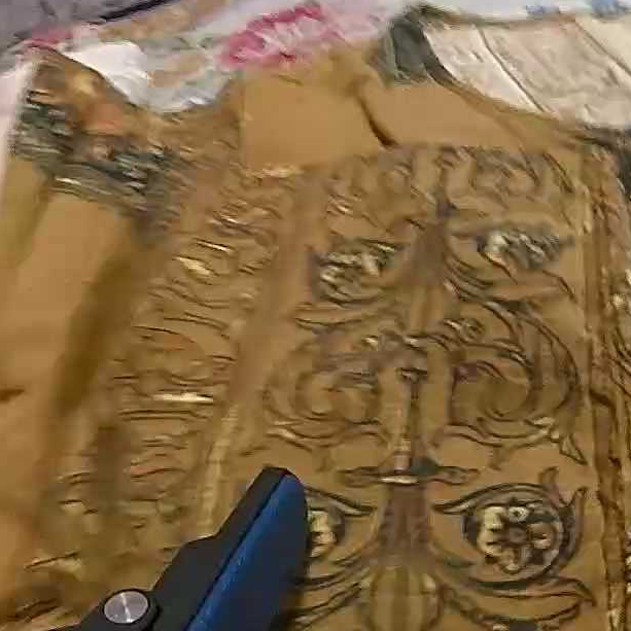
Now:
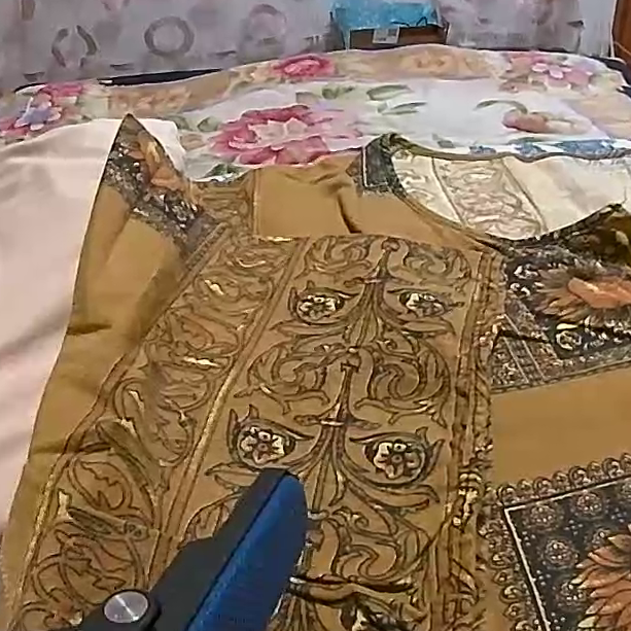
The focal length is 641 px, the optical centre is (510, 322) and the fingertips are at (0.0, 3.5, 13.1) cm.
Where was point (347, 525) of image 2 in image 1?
out of view
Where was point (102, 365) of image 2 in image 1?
[18, 468]
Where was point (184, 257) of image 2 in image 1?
[144, 231]
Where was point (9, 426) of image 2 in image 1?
out of view
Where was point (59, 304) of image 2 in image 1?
out of view
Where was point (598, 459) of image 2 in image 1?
out of view
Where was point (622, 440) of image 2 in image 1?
out of view
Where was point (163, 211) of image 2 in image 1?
[103, 171]
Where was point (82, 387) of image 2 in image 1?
out of view
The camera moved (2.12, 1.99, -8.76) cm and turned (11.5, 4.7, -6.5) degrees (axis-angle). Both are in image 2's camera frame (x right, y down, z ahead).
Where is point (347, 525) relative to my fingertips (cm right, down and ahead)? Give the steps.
In image 1: out of view, so can't triangulate
Depth ~ 17.3 cm
Right of the camera ~ -4.7 cm
Down from the camera ~ 5.8 cm
Offset = (right, down, depth) - fingertips = (-4.7, 5.8, 17.3) - (0.0, 3.5, 13.1) = (-4.7, 2.3, 4.2) cm
Between the fingers? no
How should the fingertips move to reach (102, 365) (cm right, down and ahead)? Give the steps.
In image 1: (18, 468)
Lens distortion: too large to triangulate
Depth ~ 16.9 cm
Right of the camera ~ -12.6 cm
Down from the camera ~ 1.3 cm
Offset = (right, down, depth) - fingertips = (-12.6, 1.3, 16.9) - (0.0, 3.5, 13.1) = (-12.6, -2.2, 3.8) cm
Between the fingers? no
